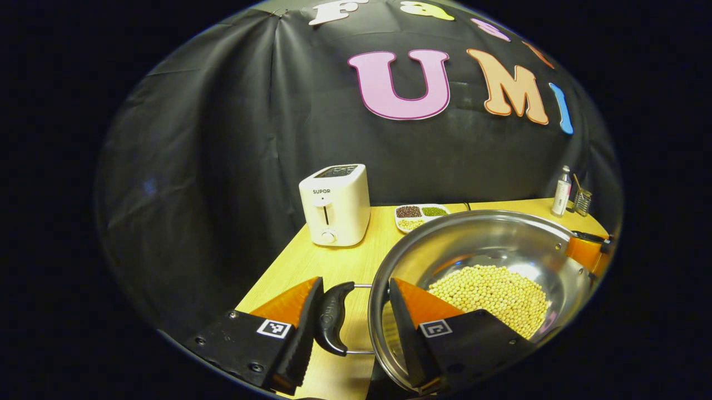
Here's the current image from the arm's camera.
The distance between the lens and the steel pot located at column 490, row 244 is 19 cm.
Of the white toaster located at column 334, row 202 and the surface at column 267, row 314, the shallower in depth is the surface at column 267, row 314.
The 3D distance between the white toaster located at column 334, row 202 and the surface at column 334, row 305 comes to 23 cm.
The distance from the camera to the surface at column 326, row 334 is 8 cm.
